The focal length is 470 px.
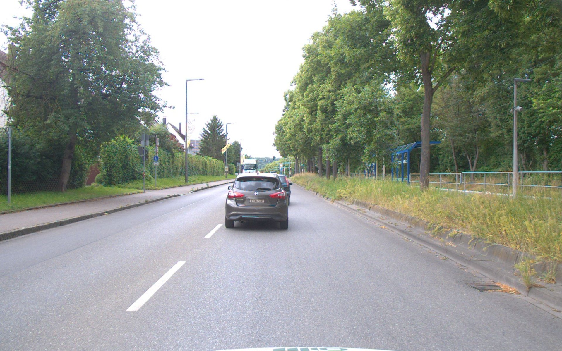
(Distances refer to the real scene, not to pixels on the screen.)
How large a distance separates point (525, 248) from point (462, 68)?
302 inches

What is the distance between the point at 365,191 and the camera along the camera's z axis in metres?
20.6

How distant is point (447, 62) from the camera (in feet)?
39.3

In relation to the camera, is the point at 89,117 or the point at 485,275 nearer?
the point at 485,275

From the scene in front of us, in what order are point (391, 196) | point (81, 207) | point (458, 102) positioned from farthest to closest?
point (458, 102), point (81, 207), point (391, 196)

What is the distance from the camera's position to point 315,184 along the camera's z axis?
40780 millimetres

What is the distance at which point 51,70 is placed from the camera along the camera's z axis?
2531 centimetres

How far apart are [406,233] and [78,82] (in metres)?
16.9

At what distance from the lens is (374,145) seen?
2460 cm

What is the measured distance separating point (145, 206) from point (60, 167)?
8326 millimetres

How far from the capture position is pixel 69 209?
61.7 feet

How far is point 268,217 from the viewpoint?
1244 centimetres

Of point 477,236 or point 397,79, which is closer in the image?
point 477,236

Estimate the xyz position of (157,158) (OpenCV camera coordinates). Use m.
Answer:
(-10.45, -1.08, 38.48)

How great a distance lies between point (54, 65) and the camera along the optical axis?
71.9 ft

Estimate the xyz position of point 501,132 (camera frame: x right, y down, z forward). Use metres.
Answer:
(17.08, -3.03, 37.35)

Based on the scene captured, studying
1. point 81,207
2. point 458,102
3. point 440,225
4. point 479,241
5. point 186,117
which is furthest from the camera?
point 186,117

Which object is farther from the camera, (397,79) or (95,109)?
(95,109)

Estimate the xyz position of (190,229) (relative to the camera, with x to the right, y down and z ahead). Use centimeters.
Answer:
(-263, 149, 1307)

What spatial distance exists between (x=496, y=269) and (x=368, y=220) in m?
9.00

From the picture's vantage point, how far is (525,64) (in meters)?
9.80

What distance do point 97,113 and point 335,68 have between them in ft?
44.2

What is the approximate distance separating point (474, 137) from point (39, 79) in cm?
3848
